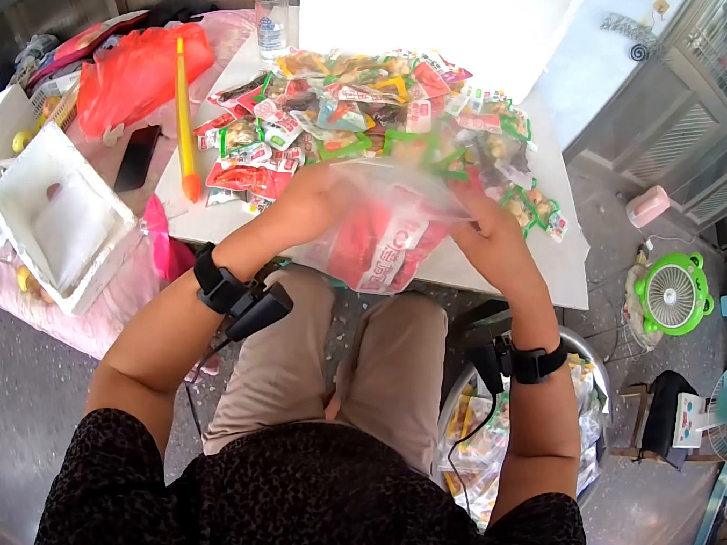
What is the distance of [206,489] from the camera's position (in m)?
0.179

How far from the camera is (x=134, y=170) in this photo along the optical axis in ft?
1.725

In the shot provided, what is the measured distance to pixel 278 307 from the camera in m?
0.300

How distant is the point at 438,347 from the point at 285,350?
23.8 cm

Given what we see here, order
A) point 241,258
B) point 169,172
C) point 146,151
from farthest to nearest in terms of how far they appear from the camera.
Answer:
point 146,151 → point 169,172 → point 241,258

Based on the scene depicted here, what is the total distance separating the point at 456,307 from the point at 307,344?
0.644m

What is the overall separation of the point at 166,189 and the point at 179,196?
0.035 meters

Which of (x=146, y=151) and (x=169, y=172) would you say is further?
(x=146, y=151)

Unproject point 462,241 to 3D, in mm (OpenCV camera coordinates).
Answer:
(88, -28, 285)

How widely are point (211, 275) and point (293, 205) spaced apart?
91mm

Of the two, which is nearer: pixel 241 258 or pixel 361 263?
pixel 241 258

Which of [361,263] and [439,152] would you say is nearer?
[361,263]

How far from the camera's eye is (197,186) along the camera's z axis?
0.462 meters

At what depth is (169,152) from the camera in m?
0.561

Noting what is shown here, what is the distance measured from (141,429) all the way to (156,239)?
338mm

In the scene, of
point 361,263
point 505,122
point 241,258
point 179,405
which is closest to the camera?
point 241,258

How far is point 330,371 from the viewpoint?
88.0 centimetres

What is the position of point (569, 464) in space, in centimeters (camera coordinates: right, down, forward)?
(22.3, 20.5, 25.6)

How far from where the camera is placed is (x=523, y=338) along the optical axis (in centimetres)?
28.1

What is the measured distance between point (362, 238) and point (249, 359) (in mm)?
247

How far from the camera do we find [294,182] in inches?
10.65

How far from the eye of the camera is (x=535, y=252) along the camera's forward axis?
0.519m

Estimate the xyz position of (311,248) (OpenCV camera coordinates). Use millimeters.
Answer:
(-61, -28, 381)
